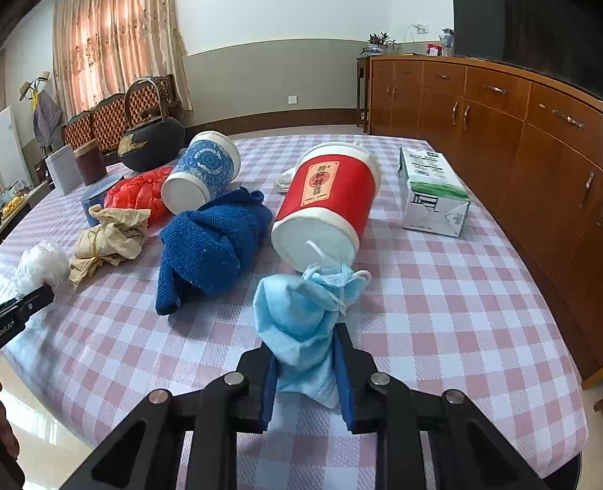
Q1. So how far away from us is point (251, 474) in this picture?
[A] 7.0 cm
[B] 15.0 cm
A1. A

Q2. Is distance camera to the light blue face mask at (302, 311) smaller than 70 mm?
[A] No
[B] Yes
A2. A

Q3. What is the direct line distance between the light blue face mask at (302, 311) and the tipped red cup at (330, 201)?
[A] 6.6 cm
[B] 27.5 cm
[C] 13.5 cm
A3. A

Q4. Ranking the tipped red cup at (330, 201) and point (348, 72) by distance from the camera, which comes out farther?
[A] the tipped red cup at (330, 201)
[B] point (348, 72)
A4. B

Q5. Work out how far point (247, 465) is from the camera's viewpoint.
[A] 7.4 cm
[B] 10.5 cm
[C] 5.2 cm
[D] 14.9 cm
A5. A

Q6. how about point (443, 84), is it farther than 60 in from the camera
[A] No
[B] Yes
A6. A

